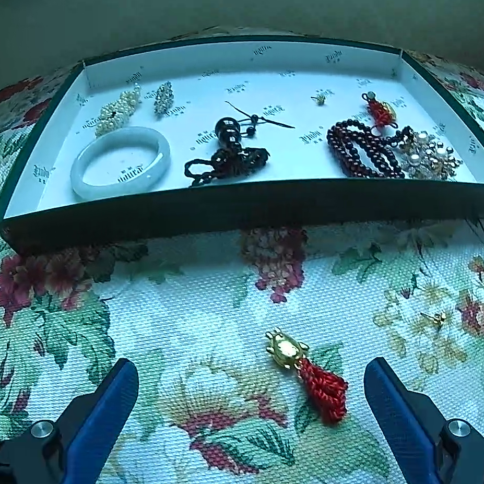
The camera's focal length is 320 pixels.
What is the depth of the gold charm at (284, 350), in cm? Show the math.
True span ≈ 1.6 cm
Edges: (268, 341), (301, 360)
Span in the image = √((301 − 268)² + (360 − 341)²) = 38 px
Depth = focal length × true span ÷ span in the image = 320 × 1.6 ÷ 38 = 13.5 cm
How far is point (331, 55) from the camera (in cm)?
26.0
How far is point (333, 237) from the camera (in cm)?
17.0
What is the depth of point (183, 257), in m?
0.162
